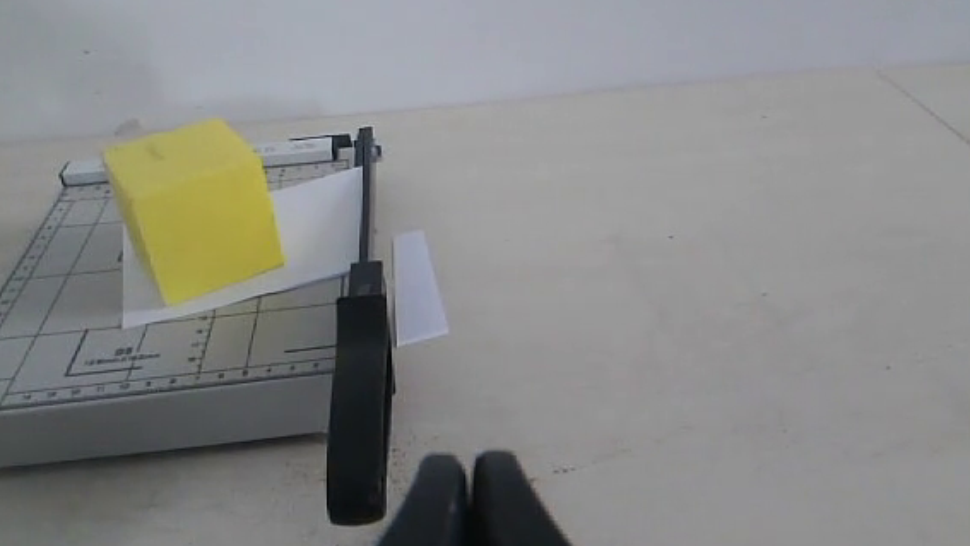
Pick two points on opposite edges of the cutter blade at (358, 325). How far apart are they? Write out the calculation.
Physical span ≈ 2.0 cm
Edges: (337, 324), (390, 328)
Span in pixels = √((390 - 337)² + (328 - 324)²) = 53 px
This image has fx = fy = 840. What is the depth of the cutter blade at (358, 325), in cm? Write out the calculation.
Depth = focal length × physical span / span in pixels = 840 × 2.0 / 53 = 31.7 cm
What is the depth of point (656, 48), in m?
0.647
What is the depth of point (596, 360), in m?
0.407
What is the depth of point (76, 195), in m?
0.501
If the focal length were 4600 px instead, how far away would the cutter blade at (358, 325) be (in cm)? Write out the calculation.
Depth = focal length × physical span / span in pixels = 4600 × 2.0 / 53 = 173.6 cm
